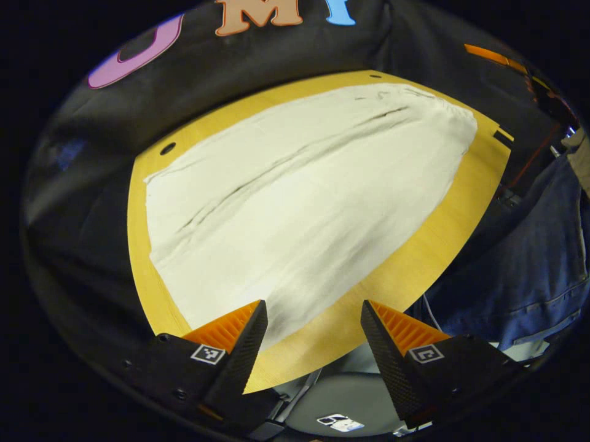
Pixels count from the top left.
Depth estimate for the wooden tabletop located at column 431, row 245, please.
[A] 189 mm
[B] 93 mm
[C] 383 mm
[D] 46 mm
A
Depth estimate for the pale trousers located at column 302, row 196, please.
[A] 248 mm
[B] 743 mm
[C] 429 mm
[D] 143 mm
A
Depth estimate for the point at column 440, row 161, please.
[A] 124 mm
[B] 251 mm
B
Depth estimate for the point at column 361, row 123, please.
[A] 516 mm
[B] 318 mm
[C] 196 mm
B
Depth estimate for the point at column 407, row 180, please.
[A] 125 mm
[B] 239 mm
B
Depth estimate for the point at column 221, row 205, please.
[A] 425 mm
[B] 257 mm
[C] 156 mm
B
